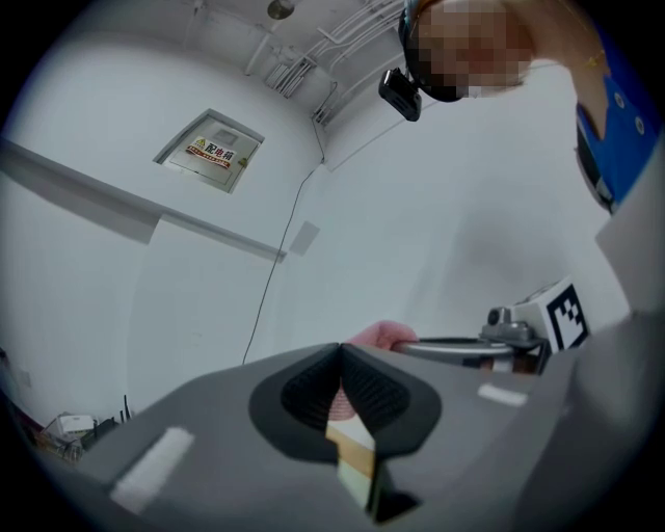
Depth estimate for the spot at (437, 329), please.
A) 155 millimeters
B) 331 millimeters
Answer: B
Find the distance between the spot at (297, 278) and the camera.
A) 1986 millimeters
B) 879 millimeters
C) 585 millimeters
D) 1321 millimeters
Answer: B
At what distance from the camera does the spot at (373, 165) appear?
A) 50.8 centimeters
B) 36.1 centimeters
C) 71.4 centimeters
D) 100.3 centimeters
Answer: C
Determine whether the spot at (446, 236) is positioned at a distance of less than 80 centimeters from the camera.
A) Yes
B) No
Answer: A
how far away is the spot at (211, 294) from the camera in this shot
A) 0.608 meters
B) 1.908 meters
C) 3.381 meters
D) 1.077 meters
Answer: A
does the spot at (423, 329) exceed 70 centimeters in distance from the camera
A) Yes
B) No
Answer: B
